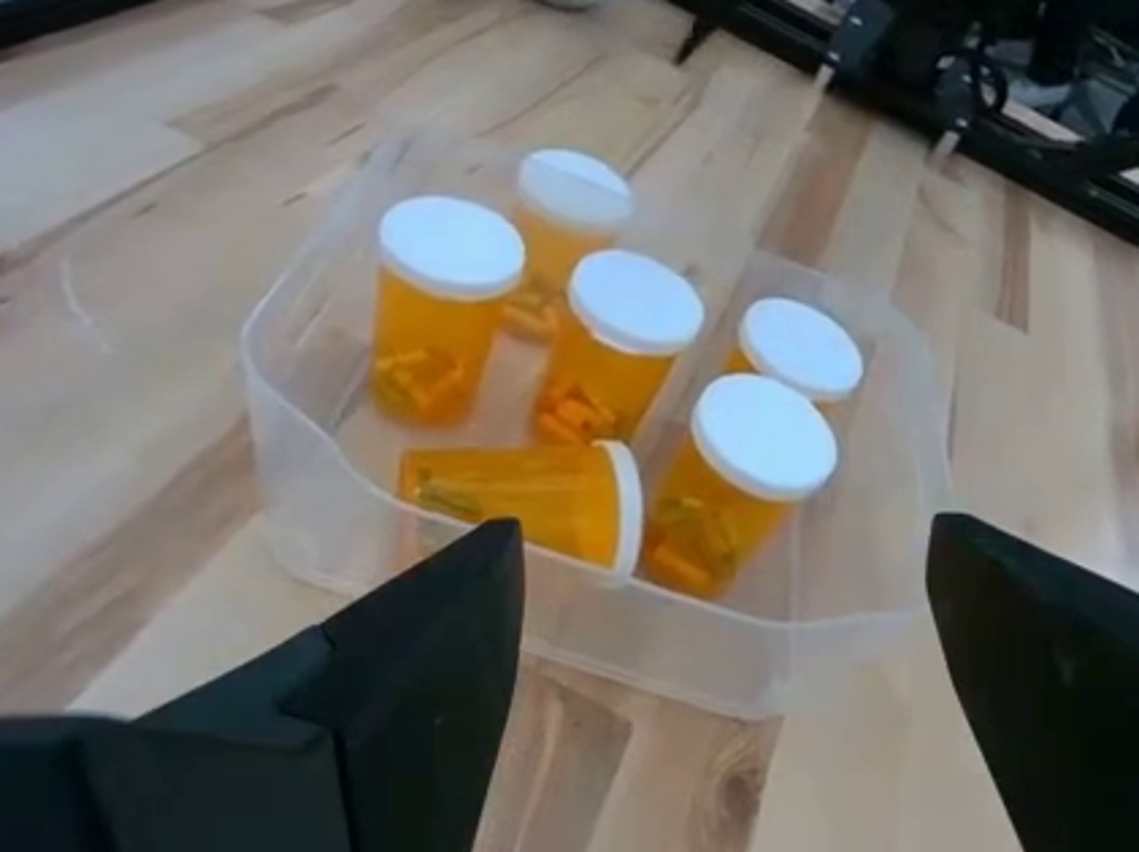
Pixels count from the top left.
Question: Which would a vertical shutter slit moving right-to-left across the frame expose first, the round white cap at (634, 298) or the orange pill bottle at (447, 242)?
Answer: the round white cap

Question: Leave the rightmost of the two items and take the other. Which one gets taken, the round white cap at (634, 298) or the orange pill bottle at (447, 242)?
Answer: the orange pill bottle

